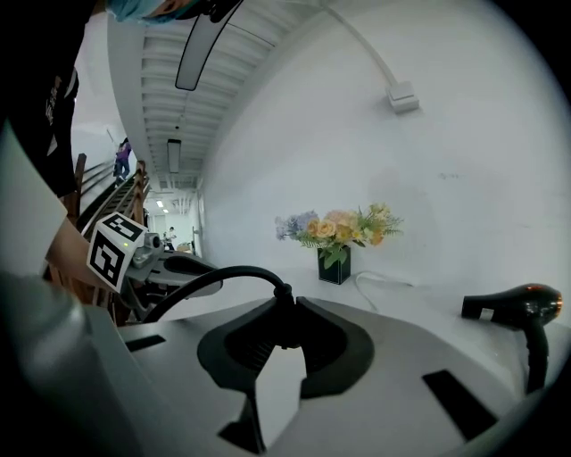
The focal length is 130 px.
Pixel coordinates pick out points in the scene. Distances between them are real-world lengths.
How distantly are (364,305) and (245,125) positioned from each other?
59.52 inches

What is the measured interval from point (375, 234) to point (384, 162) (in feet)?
0.887

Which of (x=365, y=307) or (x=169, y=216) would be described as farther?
(x=169, y=216)

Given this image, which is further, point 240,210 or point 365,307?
point 240,210

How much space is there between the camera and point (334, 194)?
0.510 m

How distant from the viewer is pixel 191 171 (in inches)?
119.35

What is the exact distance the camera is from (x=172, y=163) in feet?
6.855

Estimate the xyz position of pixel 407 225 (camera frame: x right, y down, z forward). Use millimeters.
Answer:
(364, -13, 330)

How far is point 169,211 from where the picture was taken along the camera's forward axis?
3.623 m

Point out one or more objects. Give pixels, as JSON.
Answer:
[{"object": "black plug", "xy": [285, 325]}]

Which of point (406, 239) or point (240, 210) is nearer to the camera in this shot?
point (406, 239)

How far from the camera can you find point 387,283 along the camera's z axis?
0.368 m

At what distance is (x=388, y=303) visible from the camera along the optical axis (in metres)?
0.276

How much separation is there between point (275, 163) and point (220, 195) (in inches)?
48.27

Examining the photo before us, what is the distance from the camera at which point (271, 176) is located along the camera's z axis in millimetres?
804

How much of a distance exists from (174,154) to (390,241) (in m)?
3.132

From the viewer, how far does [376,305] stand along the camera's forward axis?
0.928ft

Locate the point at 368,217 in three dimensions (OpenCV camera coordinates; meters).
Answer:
(0.193, -0.029, 0.295)
